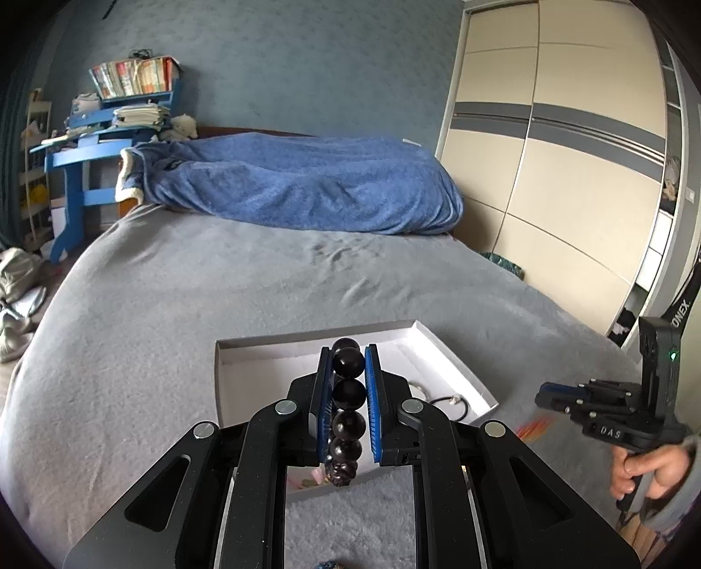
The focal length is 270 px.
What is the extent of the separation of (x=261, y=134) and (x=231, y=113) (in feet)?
1.81

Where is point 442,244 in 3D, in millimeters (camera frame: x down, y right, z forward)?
(-183, 372, 1038)

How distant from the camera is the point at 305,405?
0.273ft

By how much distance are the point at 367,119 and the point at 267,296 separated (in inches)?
65.83

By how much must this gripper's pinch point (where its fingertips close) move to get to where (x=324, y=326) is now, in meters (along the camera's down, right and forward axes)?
(0.024, -0.041, 0.291)

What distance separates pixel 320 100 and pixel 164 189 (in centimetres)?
122.2

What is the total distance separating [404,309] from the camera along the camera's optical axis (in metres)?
0.52

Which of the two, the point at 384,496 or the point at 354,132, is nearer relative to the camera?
the point at 384,496

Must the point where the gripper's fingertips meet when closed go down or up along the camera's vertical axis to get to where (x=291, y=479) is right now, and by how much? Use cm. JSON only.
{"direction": "down", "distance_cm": 13.2}

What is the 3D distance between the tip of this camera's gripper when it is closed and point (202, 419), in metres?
0.20

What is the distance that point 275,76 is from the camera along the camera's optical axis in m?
1.24

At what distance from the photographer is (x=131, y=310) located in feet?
1.05

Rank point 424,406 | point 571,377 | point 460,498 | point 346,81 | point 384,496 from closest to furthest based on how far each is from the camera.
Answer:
point 460,498 < point 424,406 < point 384,496 < point 571,377 < point 346,81

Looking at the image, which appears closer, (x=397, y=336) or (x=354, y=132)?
(x=397, y=336)

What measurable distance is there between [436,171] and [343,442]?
3.885 ft

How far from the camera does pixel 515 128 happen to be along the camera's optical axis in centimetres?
123.5

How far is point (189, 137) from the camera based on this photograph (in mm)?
1150

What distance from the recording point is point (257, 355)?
31.2 cm

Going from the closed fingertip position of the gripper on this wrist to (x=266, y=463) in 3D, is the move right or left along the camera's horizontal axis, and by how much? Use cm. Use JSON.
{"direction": "left", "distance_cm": 2.1}

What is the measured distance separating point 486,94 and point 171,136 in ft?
6.78

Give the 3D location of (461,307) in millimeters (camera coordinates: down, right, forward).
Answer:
(41, 250, 575)

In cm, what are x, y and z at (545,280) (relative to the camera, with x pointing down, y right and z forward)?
(-4.6, 105.4, 118.6)

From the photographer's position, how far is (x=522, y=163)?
123.6 cm

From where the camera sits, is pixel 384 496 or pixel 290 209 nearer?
pixel 384 496

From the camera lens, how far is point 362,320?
46.1 centimetres

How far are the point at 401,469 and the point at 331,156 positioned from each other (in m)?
1.15

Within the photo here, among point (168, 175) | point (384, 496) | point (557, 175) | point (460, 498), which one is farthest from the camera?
point (557, 175)
